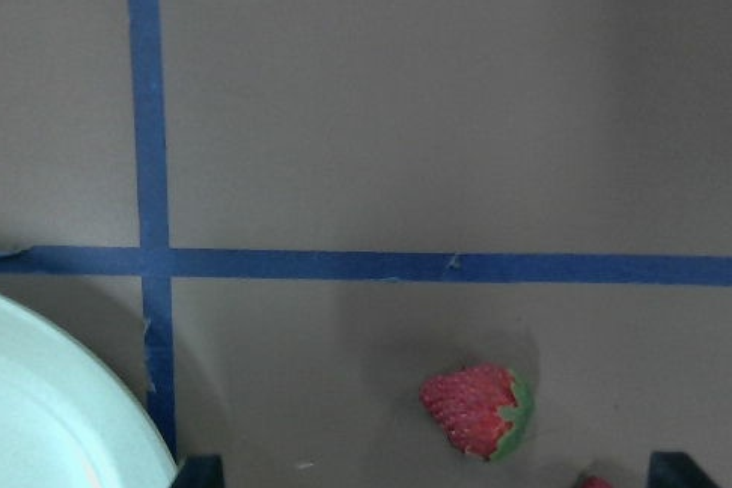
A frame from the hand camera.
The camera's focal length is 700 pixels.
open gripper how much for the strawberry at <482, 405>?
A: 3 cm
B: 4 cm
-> A
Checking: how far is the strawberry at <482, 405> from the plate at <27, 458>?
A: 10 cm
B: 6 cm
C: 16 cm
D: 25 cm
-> C
